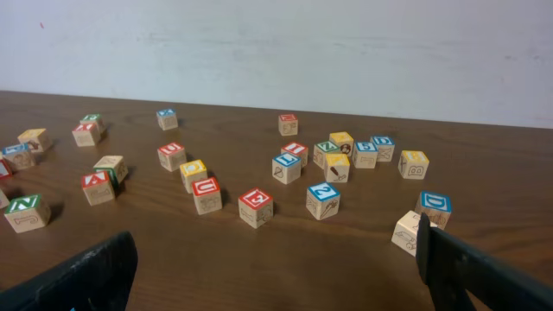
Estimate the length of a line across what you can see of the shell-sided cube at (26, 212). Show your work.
Real size ≈ 3.8 cm
Endpoints: (23, 197), (31, 229)
Size in pixels = √((31 − 23)² + (229 − 197)²) = 33 px
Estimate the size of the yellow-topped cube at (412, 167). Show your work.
Real size ≈ 3.9 cm
Endpoints: (412, 178), (414, 151)
Size in pixels = √((414 − 412)² + (178 − 151)²) = 27 px
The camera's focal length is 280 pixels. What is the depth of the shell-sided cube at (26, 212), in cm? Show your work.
Depth = focal length × real size ÷ size in pixels = 280 × 3.8 ÷ 33 = 32.2 cm
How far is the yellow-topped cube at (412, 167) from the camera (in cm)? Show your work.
Depth = focal length × real size ÷ size in pixels = 280 × 3.9 ÷ 27 = 40.4 cm
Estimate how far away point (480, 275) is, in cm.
6.8
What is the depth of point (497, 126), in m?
0.55
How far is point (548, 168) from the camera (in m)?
0.43
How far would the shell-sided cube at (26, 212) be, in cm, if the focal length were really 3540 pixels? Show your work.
Depth = focal length × real size ÷ size in pixels = 3540 × 3.8 ÷ 33 = 407.6 cm
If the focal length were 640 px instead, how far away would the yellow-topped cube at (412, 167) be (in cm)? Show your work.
Depth = focal length × real size ÷ size in pixels = 640 × 3.9 ÷ 27 = 92.4 cm
